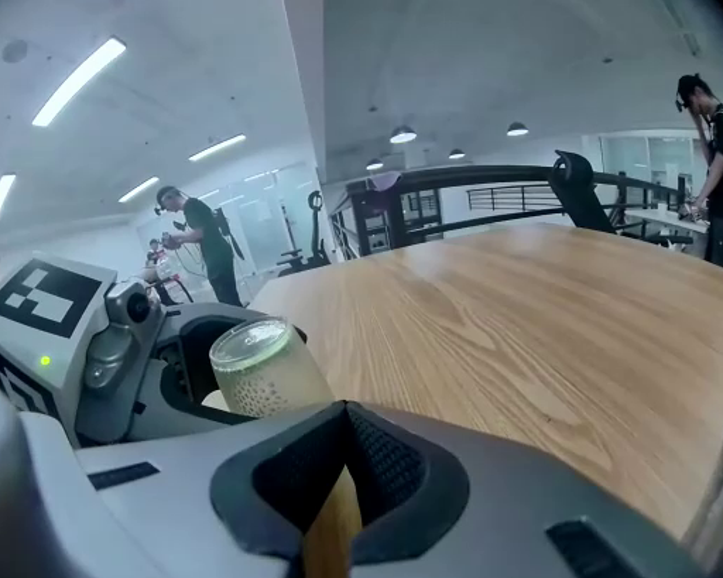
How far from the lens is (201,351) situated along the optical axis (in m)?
0.131

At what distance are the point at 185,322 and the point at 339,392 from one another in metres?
0.150

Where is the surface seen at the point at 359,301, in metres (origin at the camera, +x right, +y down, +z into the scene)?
(-0.004, 0.023, 0.390)

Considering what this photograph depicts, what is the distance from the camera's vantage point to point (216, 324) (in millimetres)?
141

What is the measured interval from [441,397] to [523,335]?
133mm

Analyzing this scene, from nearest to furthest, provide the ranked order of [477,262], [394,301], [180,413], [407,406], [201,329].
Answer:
[180,413]
[201,329]
[407,406]
[394,301]
[477,262]

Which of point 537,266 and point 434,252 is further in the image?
point 434,252

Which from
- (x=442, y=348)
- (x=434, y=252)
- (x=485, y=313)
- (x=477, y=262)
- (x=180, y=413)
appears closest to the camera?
(x=180, y=413)

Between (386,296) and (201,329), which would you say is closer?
(201,329)

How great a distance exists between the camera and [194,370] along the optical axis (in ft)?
0.413

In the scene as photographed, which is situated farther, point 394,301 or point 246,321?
point 394,301

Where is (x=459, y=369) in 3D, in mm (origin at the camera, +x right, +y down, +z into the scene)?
(97, 78, 191)

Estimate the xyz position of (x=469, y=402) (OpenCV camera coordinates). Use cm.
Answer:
(9.2, 9.3, 15.5)

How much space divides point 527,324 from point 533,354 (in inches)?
2.27

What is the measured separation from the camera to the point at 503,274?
37.4cm

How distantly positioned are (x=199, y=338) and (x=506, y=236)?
2.736ft

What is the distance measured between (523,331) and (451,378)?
0.384ft

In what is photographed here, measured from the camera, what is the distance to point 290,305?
438mm

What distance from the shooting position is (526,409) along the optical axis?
5.18 inches

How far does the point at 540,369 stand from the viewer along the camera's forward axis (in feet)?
0.529

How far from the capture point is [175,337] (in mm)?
113

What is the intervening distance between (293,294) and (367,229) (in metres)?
0.472

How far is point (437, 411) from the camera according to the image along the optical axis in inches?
6.07
